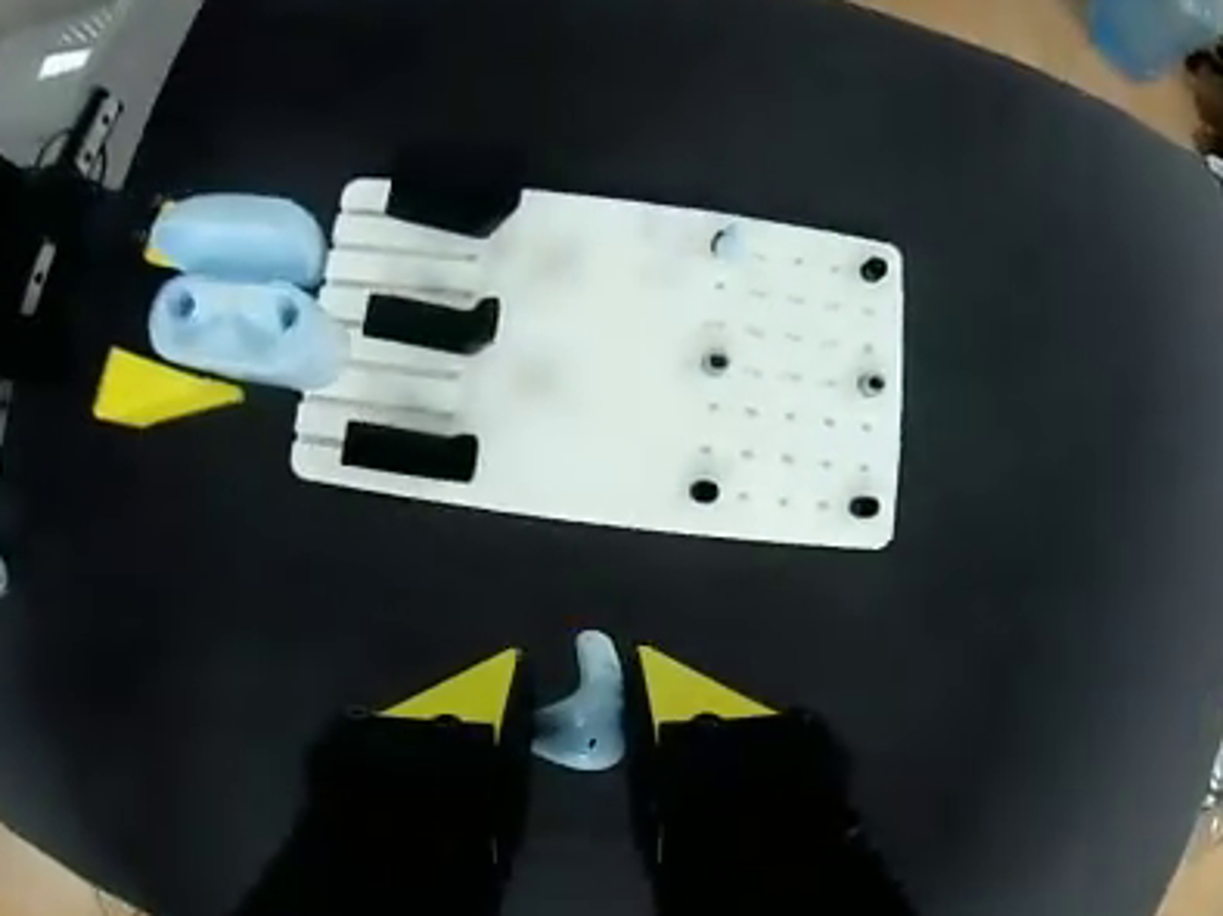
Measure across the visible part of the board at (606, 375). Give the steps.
Real span ~ 15.8 cm
Edges: (588, 524), (627, 204)
Apparent span = sqrt((627 - 588)**2 + (524 - 204)**2) = 322 px
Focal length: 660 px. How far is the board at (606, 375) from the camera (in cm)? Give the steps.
Depth = focal length * real span / apparent span = 660 * 15.8 / 322 = 32.4 cm
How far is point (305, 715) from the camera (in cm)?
28.9
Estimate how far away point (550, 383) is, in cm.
30.5
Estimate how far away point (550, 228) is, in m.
0.314
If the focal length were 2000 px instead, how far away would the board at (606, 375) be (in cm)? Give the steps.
Depth = focal length * real span / apparent span = 2000 * 15.8 / 322 = 98.1 cm
